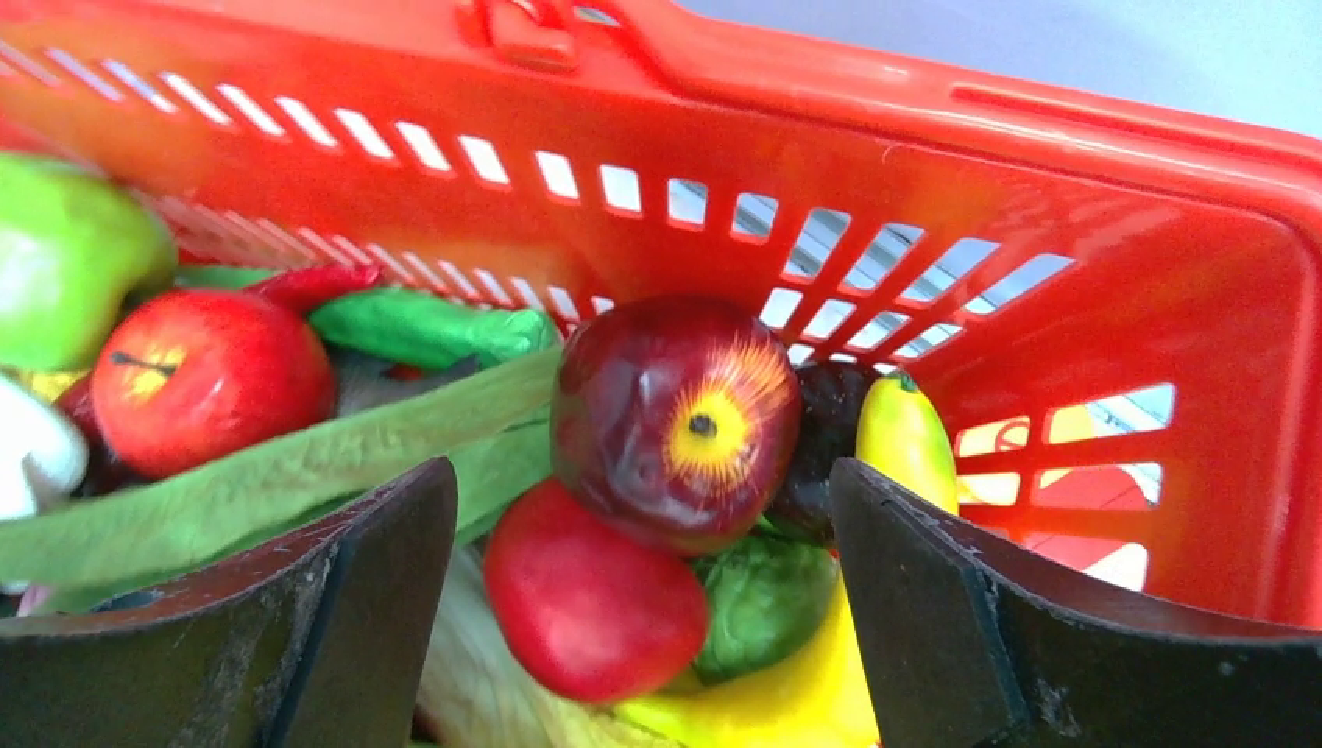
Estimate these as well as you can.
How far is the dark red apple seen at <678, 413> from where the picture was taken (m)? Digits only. 0.174
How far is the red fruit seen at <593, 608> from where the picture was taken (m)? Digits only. 0.210
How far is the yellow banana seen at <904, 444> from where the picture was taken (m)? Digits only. 0.178
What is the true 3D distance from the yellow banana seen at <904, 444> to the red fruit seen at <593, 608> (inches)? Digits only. 4.2
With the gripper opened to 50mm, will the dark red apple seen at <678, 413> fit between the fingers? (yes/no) no
